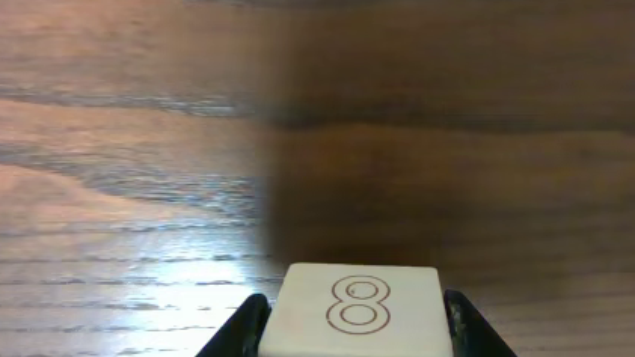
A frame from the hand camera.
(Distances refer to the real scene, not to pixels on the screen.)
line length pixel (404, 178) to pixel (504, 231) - 2.5 cm.
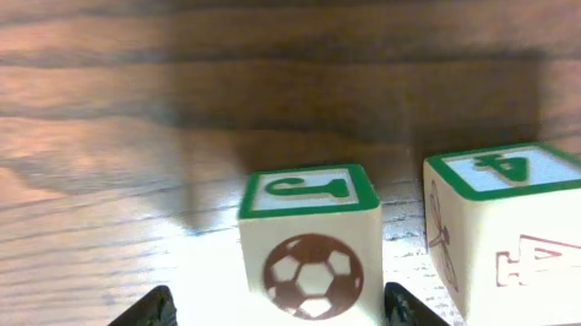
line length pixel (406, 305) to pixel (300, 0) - 7.3 cm.
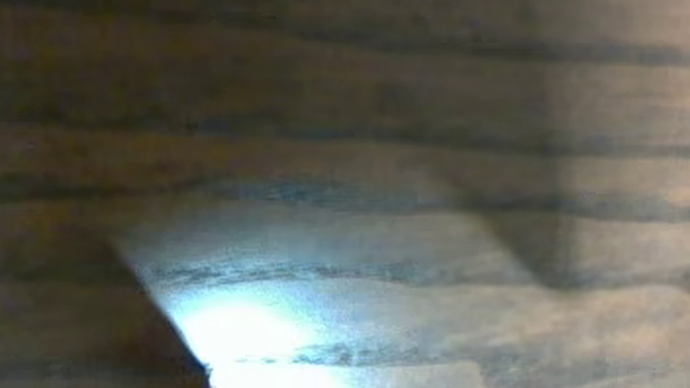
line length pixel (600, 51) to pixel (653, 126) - 1.8 cm.
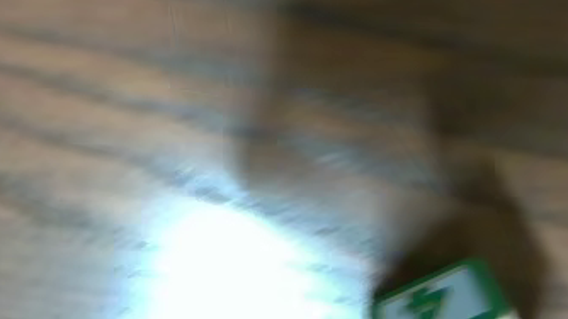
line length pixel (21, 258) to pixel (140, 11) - 7.4 cm.
